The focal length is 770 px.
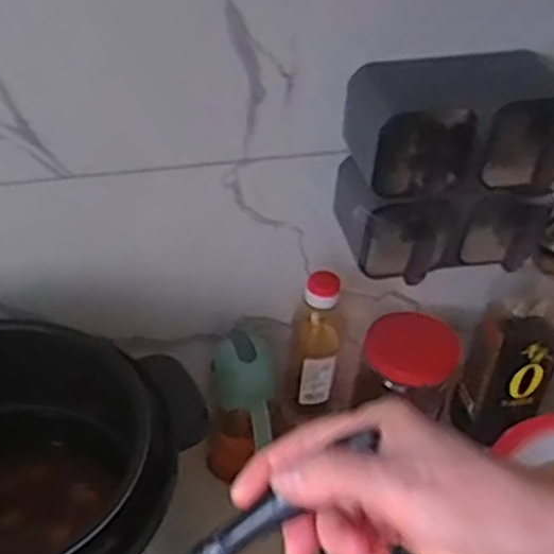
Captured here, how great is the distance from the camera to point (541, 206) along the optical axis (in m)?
0.722

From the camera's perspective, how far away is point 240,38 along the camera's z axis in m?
0.645

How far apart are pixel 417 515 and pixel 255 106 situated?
0.442m

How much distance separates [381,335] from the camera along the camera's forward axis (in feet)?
2.583

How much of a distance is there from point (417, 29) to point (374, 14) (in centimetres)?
4.9

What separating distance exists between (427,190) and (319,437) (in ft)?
1.154

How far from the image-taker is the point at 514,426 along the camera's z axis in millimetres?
880

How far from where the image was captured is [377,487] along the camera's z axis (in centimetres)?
33.4

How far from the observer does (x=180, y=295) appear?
32.03 inches

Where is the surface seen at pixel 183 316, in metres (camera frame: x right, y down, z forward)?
(-0.102, 0.045, 0.825)

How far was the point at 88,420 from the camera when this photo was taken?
2.253ft

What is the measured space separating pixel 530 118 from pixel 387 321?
0.237m

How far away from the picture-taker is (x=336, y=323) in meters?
0.864

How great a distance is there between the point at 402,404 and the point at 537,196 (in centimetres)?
40.7

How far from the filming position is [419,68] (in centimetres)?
69.5

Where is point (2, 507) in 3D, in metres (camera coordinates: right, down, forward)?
(-0.260, 0.219, 0.692)

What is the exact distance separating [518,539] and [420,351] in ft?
1.575

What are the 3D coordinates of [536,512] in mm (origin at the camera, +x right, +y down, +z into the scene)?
(110, 101, 330)
